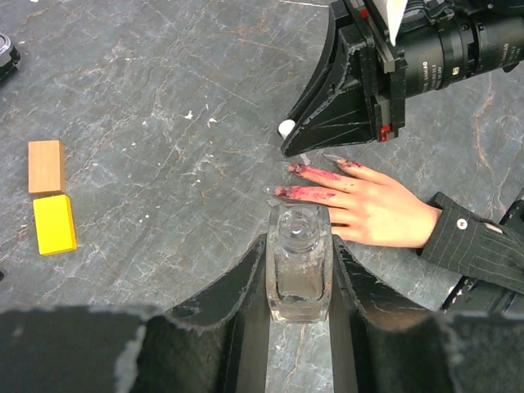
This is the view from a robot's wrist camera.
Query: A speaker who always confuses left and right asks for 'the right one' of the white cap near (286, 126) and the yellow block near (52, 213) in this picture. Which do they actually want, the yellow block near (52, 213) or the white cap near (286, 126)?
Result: The yellow block
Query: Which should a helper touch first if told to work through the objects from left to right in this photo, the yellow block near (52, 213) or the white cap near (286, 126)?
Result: The yellow block
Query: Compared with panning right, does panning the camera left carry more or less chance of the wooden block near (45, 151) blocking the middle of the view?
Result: More
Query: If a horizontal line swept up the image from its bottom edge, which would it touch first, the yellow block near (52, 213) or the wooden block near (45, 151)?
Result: The yellow block
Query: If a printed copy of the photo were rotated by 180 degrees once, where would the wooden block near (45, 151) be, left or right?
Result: Right
